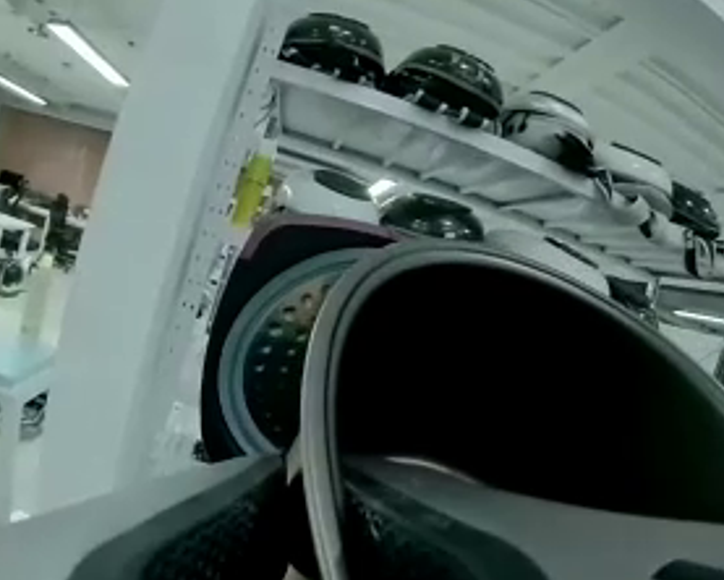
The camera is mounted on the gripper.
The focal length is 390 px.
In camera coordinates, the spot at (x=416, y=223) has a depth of 105 cm.
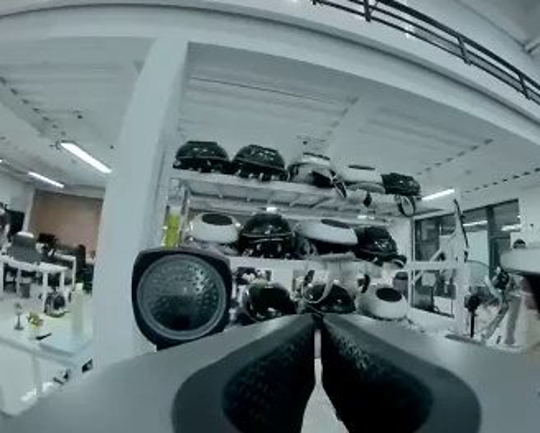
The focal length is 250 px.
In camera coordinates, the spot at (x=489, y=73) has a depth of 201 cm.
